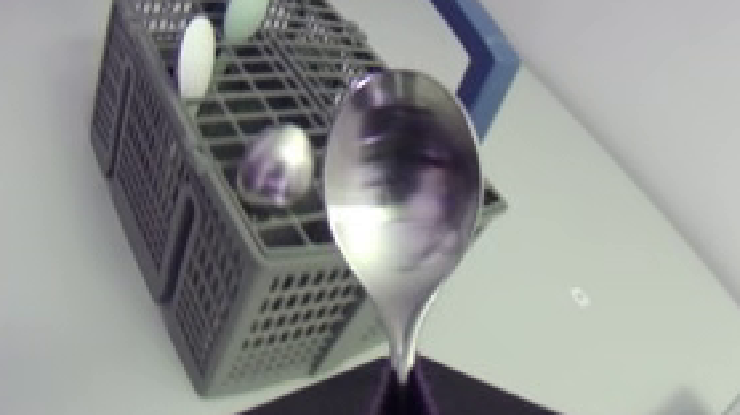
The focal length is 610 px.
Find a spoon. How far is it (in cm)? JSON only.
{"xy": [400, 200], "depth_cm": 10.8}
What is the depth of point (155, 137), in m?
0.278
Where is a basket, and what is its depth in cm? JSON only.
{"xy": [248, 187], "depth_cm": 22.5}
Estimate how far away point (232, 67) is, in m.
0.292
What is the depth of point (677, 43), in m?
0.667
